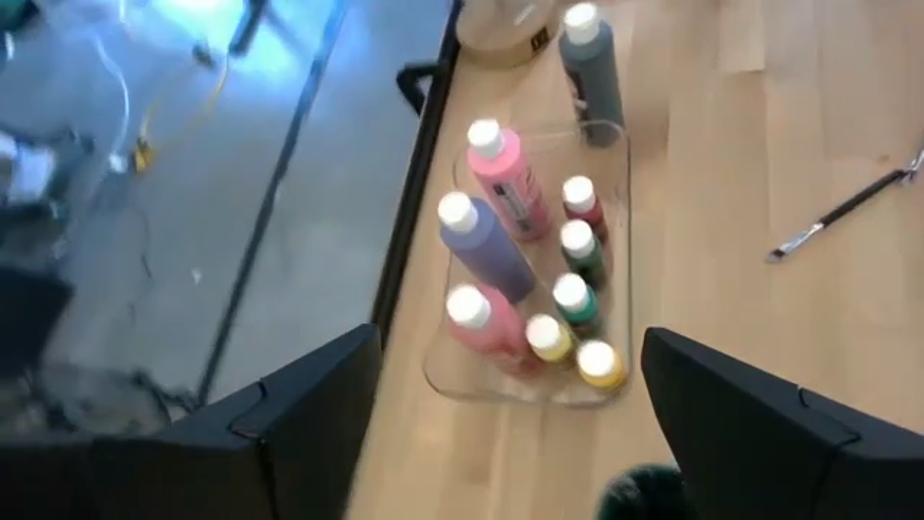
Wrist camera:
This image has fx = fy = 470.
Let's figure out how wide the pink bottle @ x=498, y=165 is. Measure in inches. 2 inches
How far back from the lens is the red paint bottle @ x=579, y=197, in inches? 16 inches
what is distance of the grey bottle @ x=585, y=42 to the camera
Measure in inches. 16 inches
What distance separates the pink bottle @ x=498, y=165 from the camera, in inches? 16 inches
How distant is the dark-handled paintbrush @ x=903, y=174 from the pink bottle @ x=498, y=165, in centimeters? 36 centimeters
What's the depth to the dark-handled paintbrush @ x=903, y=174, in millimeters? 409 millimeters
